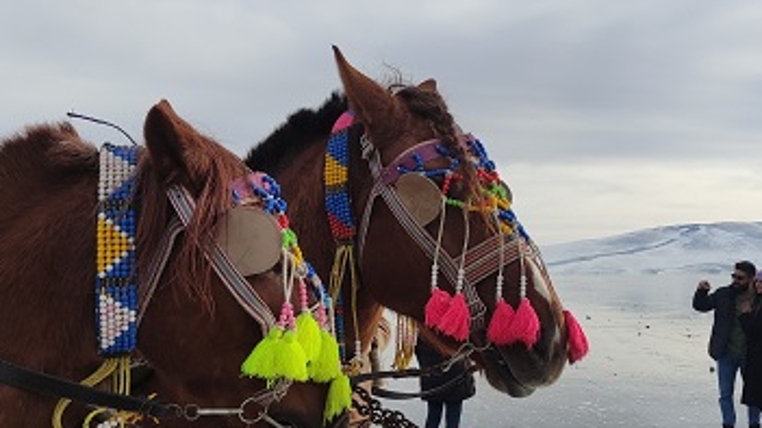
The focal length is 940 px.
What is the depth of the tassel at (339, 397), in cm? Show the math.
Endpoints: (340, 373), (336, 418)
Physical span: about 7.5 cm
Apparent span = sqrt((340 - 336)^2 + (418 - 373)^2) = 45 px
Depth = focal length * physical span / apparent span = 940 * 7.5 / 45 = 156.7 cm
